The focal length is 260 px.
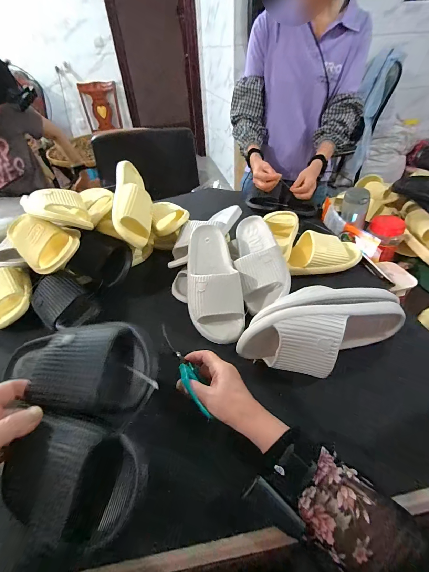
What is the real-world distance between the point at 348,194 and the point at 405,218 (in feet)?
1.236

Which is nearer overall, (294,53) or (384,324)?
(384,324)

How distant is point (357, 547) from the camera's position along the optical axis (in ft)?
0.858

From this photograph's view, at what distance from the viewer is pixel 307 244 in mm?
667

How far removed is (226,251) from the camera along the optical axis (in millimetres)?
582

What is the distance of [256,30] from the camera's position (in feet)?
2.844

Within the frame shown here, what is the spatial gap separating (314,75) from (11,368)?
1148mm

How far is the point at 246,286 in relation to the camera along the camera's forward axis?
1.788 feet

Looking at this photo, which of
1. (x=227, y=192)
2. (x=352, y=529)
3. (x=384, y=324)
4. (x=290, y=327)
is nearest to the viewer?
(x=352, y=529)

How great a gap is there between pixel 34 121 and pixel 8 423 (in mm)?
1332

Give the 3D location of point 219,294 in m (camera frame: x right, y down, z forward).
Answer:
(0.010, 0.016, 0.503)

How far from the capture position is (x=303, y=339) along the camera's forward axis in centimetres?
40.2

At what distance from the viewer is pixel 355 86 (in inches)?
35.91

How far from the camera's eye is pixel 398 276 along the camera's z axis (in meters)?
0.707

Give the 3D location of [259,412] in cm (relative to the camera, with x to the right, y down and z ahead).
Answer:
(5.6, 15.7, 32.9)

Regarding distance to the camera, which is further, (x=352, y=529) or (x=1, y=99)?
(x=1, y=99)

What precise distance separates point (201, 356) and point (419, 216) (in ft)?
2.961

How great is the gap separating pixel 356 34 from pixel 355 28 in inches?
0.64

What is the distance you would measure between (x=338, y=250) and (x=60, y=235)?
0.616 meters

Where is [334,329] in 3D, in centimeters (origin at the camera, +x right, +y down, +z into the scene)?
(18.1, 6.5, 39.8)

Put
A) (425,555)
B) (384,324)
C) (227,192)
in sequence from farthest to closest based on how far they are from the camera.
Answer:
(227,192), (425,555), (384,324)

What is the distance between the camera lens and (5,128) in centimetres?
100.5

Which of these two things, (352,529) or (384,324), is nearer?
(352,529)
